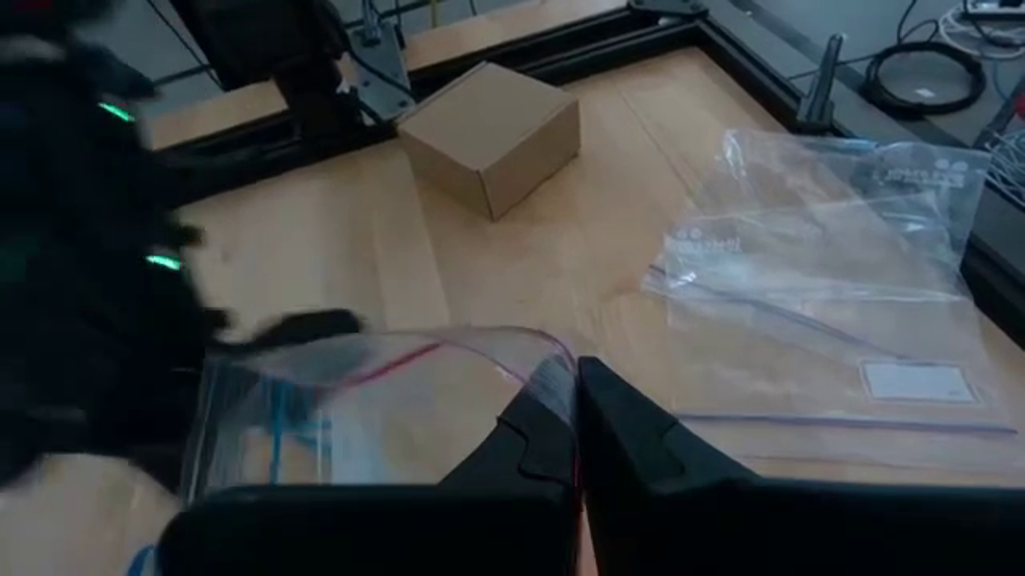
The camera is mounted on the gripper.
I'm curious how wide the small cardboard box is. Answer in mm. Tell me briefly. roughly 121 millimeters
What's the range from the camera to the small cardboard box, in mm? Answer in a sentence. It's roughly 388 millimeters from the lens.
